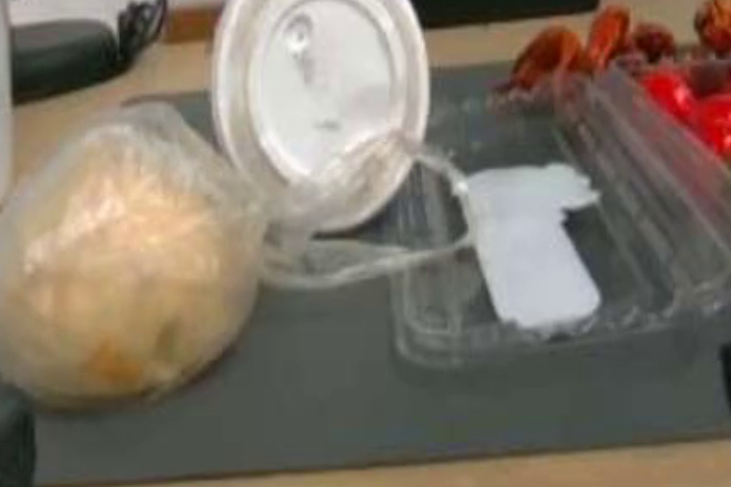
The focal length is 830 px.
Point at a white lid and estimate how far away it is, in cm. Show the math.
Position in the image: (318, 43)
Endpoints: (212, 93), (415, 17)
Apparent size = √((415 - 212)² + (93 - 17)²) = 217 px
True size ≈ 8.6 cm
Distance = focal length · true size / apparent size = 830 · 8.6 / 217 = 32.9 cm
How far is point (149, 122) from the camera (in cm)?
27.6
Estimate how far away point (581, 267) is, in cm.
29.1
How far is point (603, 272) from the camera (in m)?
0.287
